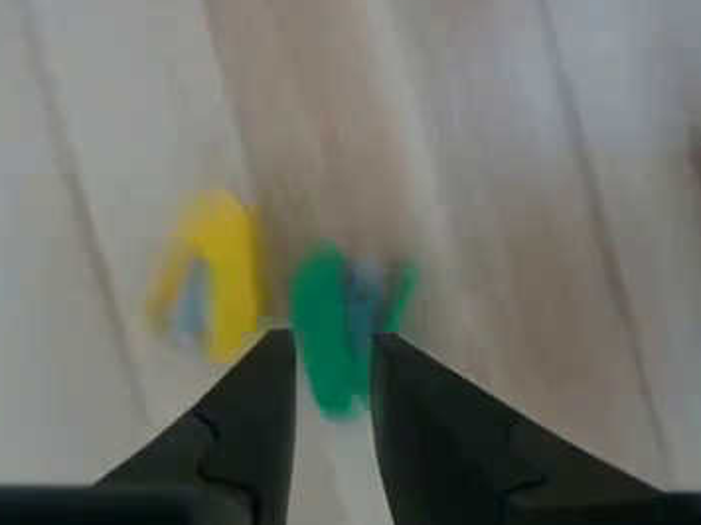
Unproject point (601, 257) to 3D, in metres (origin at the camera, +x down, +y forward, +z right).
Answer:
(-0.001, 0.161, 0.059)

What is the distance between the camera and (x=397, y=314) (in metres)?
0.16

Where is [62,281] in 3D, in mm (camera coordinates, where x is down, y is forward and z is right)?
(5, 166, -78)

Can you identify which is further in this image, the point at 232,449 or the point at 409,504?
the point at 409,504

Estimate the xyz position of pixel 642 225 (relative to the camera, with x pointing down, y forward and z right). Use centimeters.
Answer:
(-0.9, 16.0, 6.8)

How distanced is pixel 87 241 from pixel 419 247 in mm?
87

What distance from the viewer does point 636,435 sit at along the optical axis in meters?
0.16

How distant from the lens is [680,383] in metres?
0.16

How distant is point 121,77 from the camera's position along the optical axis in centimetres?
16.1

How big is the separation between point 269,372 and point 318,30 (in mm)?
102

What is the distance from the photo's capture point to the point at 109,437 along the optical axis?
16.9 cm

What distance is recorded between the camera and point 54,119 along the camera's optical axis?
0.16m

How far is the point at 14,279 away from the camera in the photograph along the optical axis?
166mm

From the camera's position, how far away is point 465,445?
70 millimetres

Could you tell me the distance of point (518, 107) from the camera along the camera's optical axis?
0.16 meters

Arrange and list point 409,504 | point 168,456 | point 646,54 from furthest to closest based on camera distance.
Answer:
point 646,54 > point 409,504 > point 168,456

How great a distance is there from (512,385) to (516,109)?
0.221 feet

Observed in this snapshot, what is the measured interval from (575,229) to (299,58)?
7.9cm

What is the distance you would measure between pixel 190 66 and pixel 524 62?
82mm

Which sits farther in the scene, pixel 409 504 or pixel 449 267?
pixel 449 267

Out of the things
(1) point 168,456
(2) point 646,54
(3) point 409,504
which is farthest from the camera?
(2) point 646,54
